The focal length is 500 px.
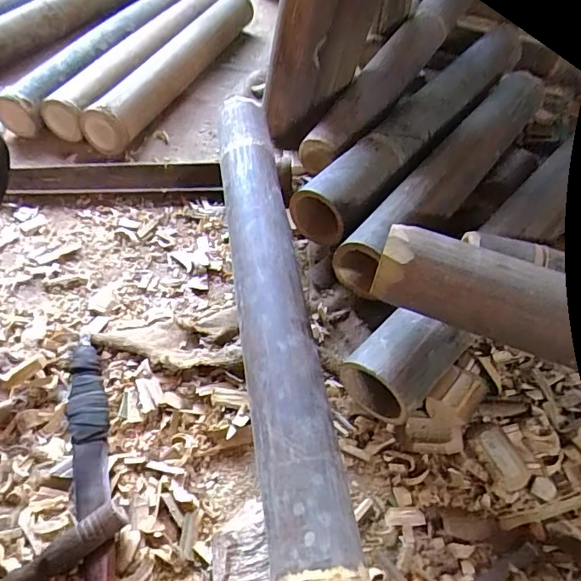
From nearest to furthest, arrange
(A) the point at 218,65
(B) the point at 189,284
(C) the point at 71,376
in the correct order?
(C) the point at 71,376 → (B) the point at 189,284 → (A) the point at 218,65

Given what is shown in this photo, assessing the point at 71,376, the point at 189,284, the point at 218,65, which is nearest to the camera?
the point at 71,376

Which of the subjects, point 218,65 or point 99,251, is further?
point 218,65

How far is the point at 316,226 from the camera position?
2.083 feet

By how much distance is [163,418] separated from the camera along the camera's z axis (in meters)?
0.494

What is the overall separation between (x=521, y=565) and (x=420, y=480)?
10.2cm

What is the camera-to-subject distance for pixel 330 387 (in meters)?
0.526

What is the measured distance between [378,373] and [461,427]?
0.120 m

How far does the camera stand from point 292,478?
13.84 inches

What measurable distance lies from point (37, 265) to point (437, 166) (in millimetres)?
513

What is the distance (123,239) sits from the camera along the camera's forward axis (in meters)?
0.649

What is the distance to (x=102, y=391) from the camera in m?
0.496

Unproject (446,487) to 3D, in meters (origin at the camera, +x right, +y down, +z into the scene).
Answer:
(0.143, 0.181, 0.456)

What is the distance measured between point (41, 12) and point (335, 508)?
3.214ft

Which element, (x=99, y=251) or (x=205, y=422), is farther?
(x=99, y=251)

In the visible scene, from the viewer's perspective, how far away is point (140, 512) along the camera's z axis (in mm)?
441

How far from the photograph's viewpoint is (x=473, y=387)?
0.509m

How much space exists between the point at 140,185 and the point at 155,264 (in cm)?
13.9

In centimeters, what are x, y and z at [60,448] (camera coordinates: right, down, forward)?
(-22.0, 15.1, 47.6)

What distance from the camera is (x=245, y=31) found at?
1020 mm

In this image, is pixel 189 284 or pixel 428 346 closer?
pixel 428 346

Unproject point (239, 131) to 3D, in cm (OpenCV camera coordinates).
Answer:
(-6.2, -19.1, 59.7)

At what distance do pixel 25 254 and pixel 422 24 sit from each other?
709 millimetres
